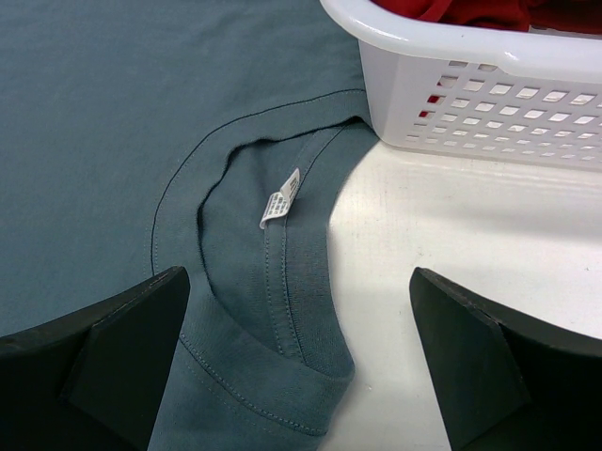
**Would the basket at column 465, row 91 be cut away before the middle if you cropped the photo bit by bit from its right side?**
yes

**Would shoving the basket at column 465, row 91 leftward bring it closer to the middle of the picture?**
yes

